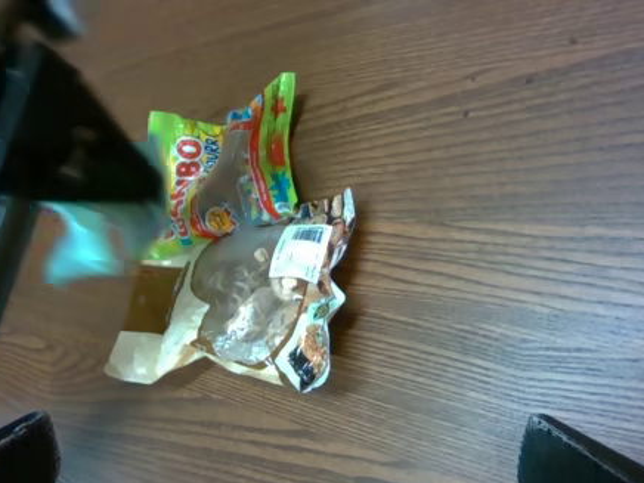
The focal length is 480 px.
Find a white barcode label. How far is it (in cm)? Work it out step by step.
Pixel: (297, 260)
Edge pixels: (294, 276), (306, 225)
Apparent span = sqrt((306 - 294)^2 + (276 - 225)^2) = 52 px
Real span ≈ 4.1 cm
Depth = focal length * real span / apparent span = 480 * 4.1 / 52 = 37.8 cm
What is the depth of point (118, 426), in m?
0.46
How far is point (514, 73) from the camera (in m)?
0.34
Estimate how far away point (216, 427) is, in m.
0.39
